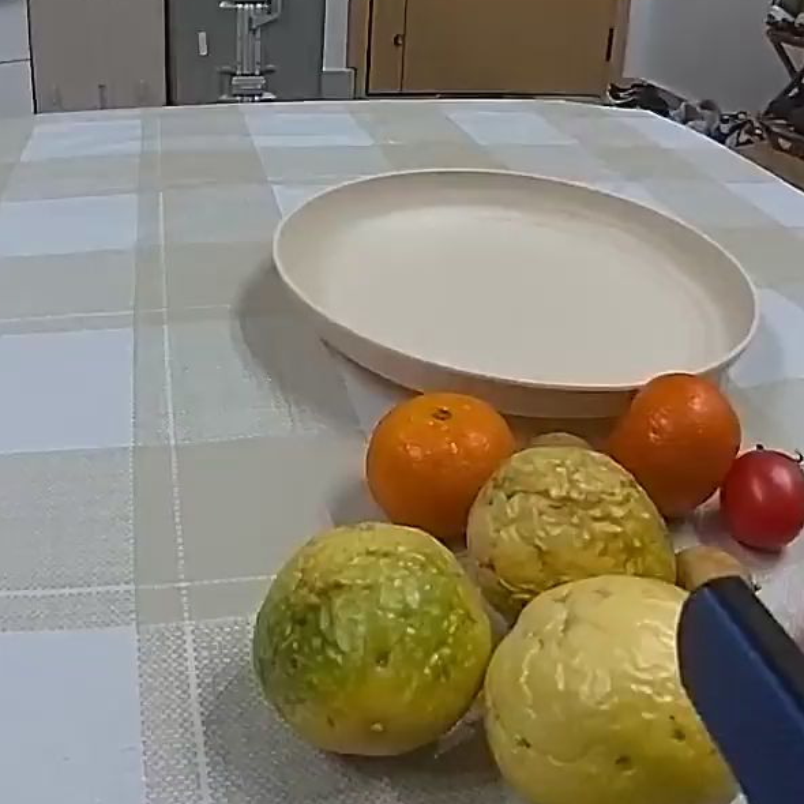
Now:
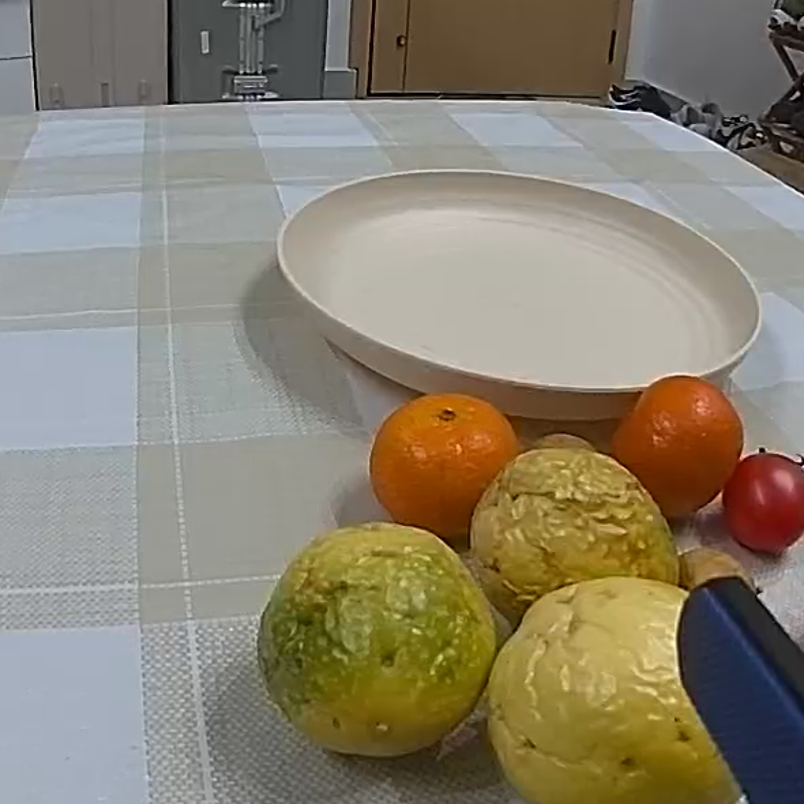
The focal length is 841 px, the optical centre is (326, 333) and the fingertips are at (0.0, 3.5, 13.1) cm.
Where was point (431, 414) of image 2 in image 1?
[427, 414]
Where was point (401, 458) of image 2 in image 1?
[396, 457]
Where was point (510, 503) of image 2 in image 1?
[505, 502]
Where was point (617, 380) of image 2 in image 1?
[614, 378]
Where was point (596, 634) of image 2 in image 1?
[590, 632]
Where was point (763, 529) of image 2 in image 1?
[761, 526]
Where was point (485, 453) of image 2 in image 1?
[481, 451]
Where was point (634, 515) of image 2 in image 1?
[630, 513]
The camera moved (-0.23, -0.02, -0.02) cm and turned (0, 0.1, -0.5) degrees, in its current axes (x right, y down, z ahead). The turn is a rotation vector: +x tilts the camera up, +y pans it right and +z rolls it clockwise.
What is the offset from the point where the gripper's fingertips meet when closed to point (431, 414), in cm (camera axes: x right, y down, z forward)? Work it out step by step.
Match in image 1: (427, 414)
Lens distortion: small
Corrected for the turn = (427, 414) rotated by (0, -0.1, 0.5) degrees = (425, 415)
Shift in x = 425 − 431 = -6 px, too small to triangulate
Estimated depth ≈ 27.7 cm
Right of the camera = (x − centre x) × depth / focal length = (431 − 326) × 27.7 / 841 = 3.5 cm
Down from the camera = (y − centre y) × depth / focal length = (414 − 333) × 27.7 / 841 = 2.7 cm
From the fingertips = (right, down, depth) − fingertips = (3.5, 2.7, 27.7) − (0.0, 3.5, 13.1) = (3.5, -0.8, 14.6) cm
Between the fingers? no
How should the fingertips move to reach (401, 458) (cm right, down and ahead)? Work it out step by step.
Match in image 1: (396, 457)
Lens distortion: small
Corrected for the turn = (396, 457) rotated by (0, -0.1, 0.5) degrees = (393, 458)
Shift in x = 393 − 401 = -8 px, too small to triangulate
Estimated depth ≈ 26.9 cm
Right of the camera = (x − centre x) × depth / focal length = (401 − 326) × 26.9 / 841 = 2.4 cm
Down from the camera = (y − centre y) × depth / focal length = (458 − 333) × 26.9 / 841 = 4.0 cm
From the fingertips = (right, down, depth) − fingertips = (2.4, 4.0, 26.9) − (0.0, 3.5, 13.1) = (2.4, 0.5, 13.8) cm
Between the fingers? no
